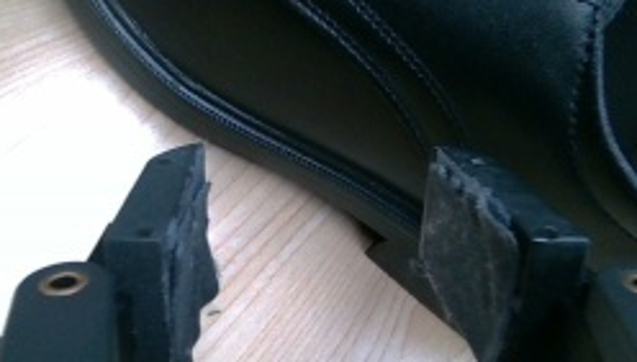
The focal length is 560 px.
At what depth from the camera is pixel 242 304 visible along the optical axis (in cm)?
15.8

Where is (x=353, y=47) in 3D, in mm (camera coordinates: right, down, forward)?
(8, -32, 133)

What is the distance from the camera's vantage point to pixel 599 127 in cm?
11.7

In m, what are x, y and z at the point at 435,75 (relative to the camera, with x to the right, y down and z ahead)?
(0.026, -0.024, 0.128)

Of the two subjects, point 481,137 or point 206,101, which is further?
point 206,101

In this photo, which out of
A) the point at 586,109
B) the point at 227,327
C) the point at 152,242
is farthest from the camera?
the point at 227,327

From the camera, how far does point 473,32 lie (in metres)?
0.122

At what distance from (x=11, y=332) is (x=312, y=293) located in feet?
0.379

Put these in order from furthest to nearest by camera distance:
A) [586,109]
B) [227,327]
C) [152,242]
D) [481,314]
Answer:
[227,327], [586,109], [481,314], [152,242]

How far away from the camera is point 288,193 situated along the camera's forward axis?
178 millimetres

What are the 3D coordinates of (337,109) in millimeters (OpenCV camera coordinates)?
(5, -19, 145)

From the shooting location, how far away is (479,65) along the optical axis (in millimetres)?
123

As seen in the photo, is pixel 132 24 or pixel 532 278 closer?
pixel 532 278

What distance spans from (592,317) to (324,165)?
9.4cm

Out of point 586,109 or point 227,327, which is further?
point 227,327

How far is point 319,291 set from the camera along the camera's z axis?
0.170 metres

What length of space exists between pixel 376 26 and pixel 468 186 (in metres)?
0.049

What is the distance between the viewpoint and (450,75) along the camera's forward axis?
4.98 inches

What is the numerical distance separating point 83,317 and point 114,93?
0.115 meters

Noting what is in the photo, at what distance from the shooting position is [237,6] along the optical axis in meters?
0.141

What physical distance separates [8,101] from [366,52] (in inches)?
3.92

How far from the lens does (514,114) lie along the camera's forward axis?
0.124 metres

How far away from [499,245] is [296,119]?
81mm
